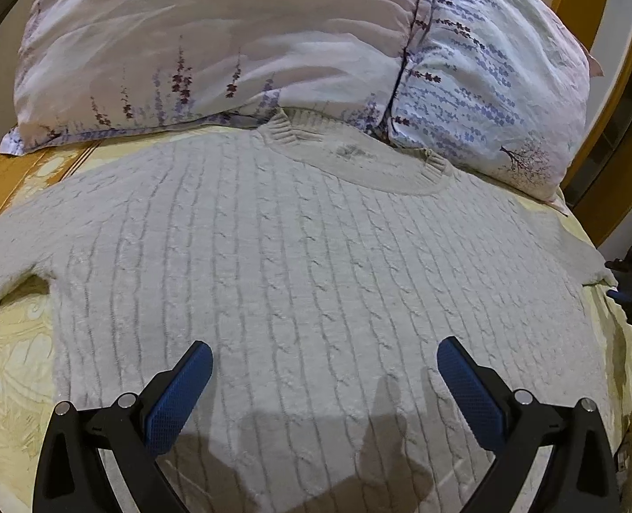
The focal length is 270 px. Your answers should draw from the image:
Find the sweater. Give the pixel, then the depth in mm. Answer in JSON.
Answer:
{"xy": [308, 259], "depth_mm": 160}

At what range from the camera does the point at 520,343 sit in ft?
0.50

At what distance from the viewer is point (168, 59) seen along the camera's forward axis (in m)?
0.17

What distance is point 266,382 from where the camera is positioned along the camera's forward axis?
0.11 meters

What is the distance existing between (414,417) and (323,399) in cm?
4.8

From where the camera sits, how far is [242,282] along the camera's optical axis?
0.14 meters

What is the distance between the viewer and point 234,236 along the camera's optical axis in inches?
6.21

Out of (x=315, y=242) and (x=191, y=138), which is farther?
(x=191, y=138)

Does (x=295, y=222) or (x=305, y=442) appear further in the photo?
(x=295, y=222)

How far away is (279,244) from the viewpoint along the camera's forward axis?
162 millimetres

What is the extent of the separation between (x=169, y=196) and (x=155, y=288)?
69 millimetres

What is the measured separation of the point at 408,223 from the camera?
0.21 meters

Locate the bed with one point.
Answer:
(14, 373)

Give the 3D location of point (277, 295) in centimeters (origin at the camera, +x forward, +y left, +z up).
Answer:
(14.0, 2.0, -2.0)

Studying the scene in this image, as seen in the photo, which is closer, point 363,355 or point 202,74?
point 363,355

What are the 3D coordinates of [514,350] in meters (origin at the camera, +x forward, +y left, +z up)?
(0.148, -0.142, -0.067)

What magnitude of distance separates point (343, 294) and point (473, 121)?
267mm

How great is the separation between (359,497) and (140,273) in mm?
151

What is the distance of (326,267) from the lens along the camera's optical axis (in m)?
0.16
